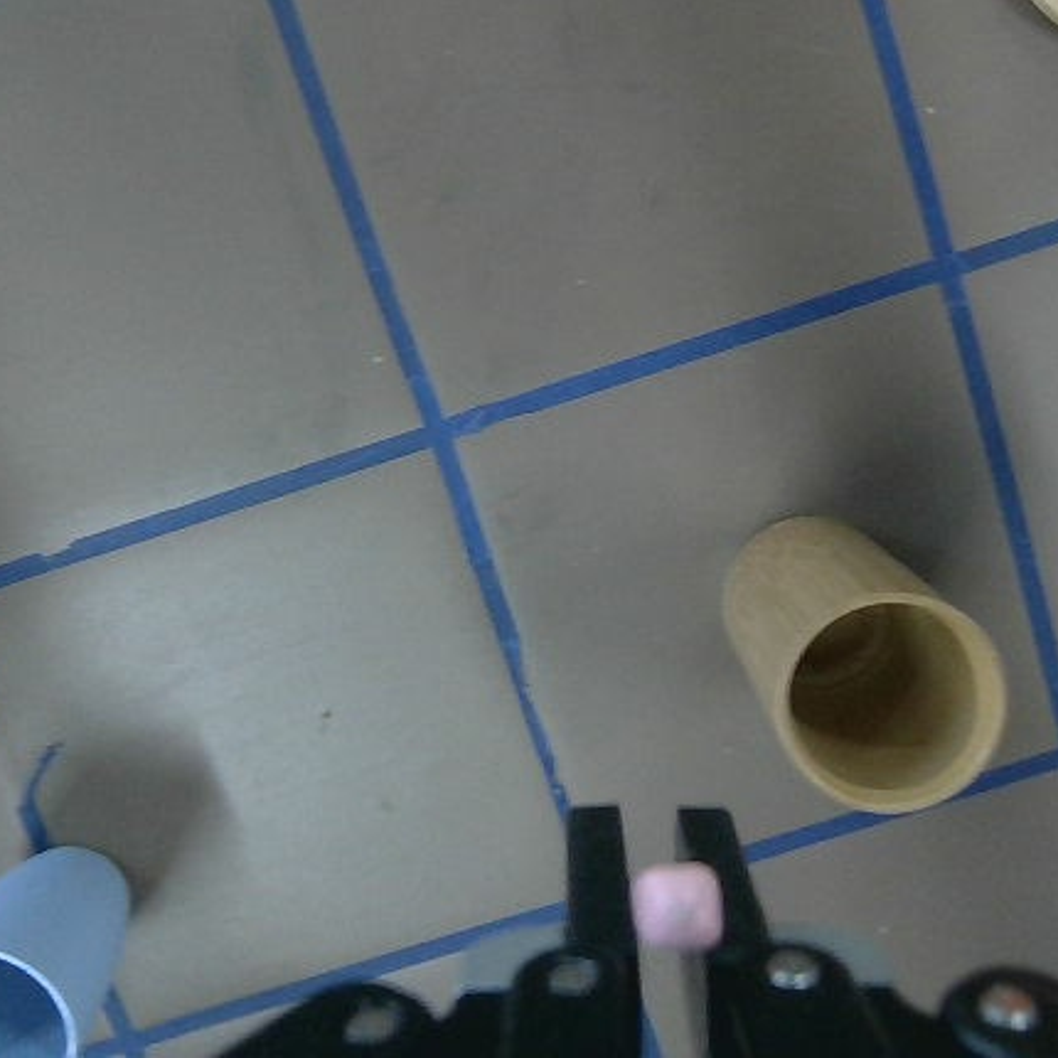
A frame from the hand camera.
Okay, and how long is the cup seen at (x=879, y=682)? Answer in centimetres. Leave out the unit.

13.1

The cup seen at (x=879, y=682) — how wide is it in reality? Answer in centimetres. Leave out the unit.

7.7

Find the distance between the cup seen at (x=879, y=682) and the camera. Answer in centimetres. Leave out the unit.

47.6

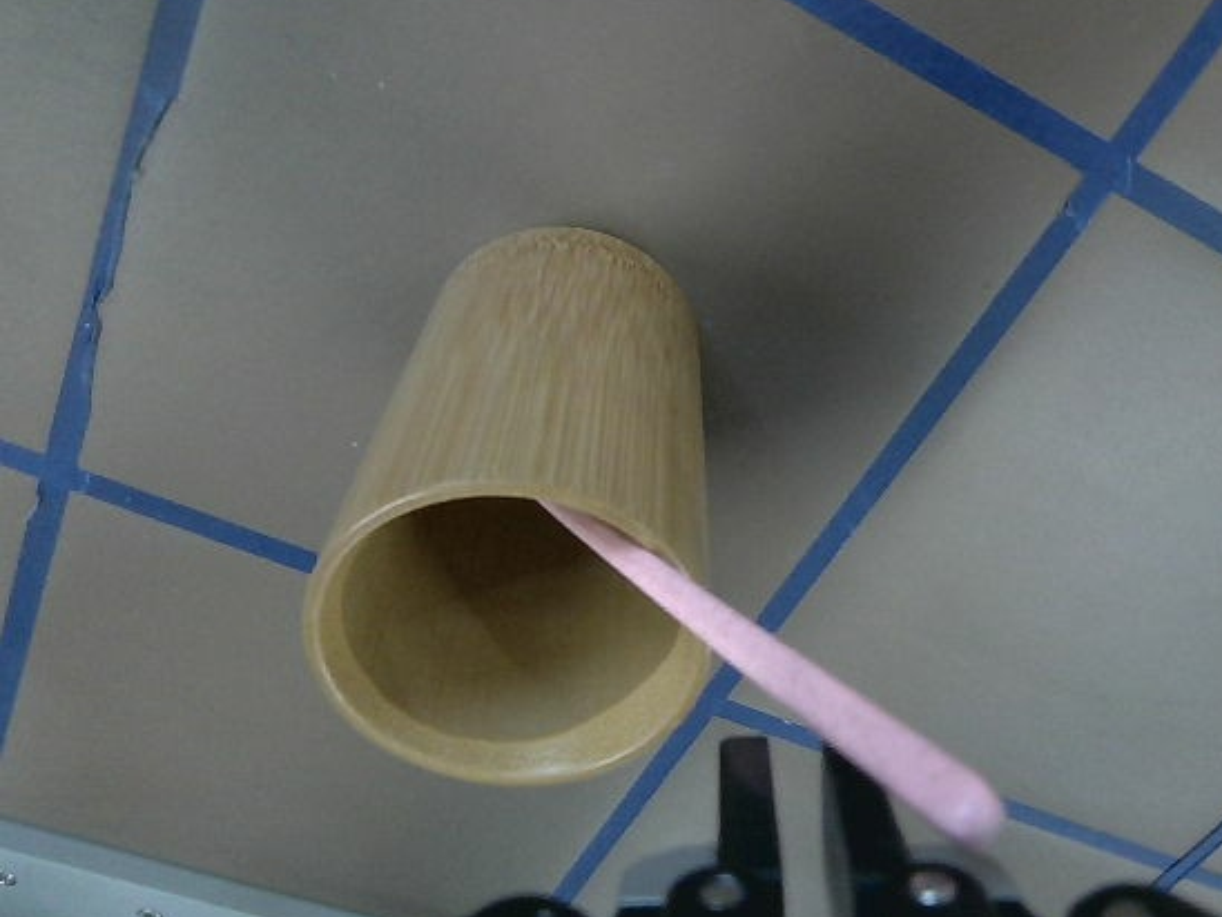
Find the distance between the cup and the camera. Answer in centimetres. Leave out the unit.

25.4

